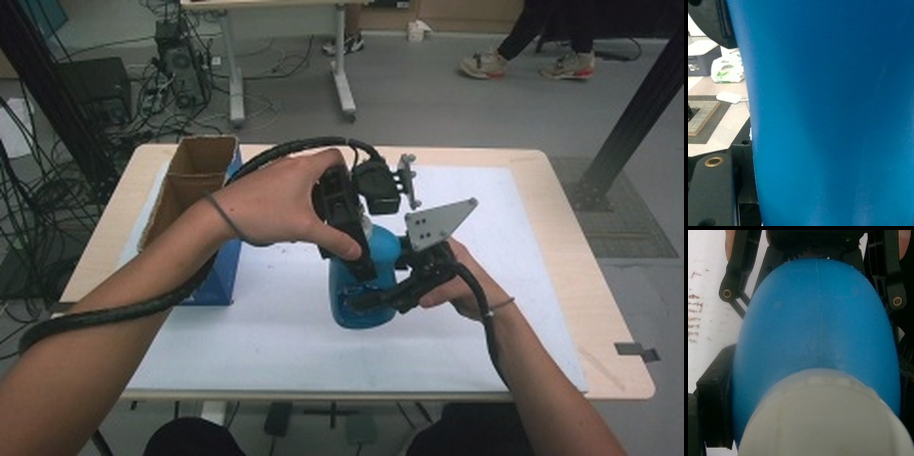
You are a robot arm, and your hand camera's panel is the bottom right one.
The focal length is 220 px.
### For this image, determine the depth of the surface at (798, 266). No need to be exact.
That's 3 in.

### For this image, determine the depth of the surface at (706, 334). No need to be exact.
That's 13 in.

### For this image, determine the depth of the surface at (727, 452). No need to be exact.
That's 13 in.

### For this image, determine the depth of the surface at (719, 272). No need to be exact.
That's 13 in.

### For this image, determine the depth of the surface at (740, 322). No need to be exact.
That's 13 in.

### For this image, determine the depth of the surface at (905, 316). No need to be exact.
That's 19 in.

